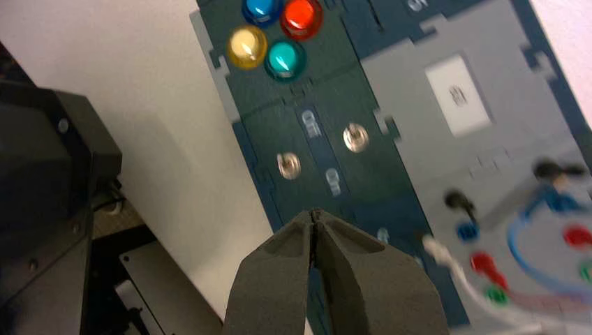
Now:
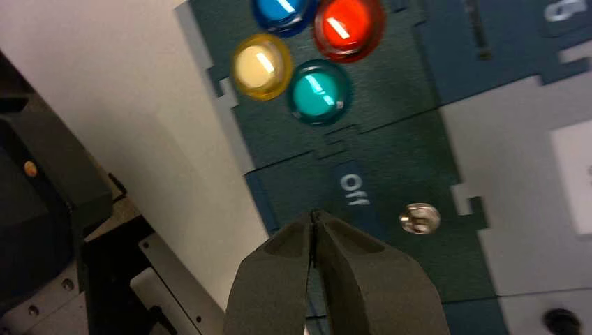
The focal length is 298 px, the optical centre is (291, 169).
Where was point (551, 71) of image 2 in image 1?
[417, 35]
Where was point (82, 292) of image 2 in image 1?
[86, 238]
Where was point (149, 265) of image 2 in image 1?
[128, 277]
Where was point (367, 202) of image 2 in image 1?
[319, 129]
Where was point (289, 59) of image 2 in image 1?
[265, 40]
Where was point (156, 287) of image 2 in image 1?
[135, 296]
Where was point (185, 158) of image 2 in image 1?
[179, 150]
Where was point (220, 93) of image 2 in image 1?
[218, 66]
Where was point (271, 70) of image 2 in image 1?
[253, 47]
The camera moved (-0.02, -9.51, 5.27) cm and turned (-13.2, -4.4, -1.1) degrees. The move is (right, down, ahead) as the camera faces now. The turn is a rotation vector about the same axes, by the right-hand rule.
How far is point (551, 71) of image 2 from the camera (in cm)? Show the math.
In image 1: (417, 35)
Lens distortion: small
With the camera's turn undone = (417, 35) rotated by (13.2, 4.4, 1.1) degrees = (471, -64)
Parallax in y = -64 - 71 = -135 px
Pixels from centre = -64 - 169 = -233 px
Depth = (focal length * move down - pixels from centre * move ahead) / parallax = (298 * (-9.51) - (-233) * 5.27) / (-135) = (-2833.98 - (-1227.91)) / (-135) = -1606.07 / (-135) = 11.9 cm
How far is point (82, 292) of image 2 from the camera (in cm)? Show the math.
In image 1: (86, 238)
Lens distortion: small
With the camera's turn undone = (86, 238) rotated by (13.2, 4.4, 1.1) degrees = (122, 163)
Parallax in y = 163 - 292 = -129 px
Pixels from centre = 163 - 169 = -6 px
Depth = (focal length * move down - pixels from centre * move ahead) / parallax = (298 * (-9.51) - (-6) * 5.27) / (-129) = (-2833.98 - (-31.62)) / (-129) = -2802.36 / (-129) = 21.7 cm
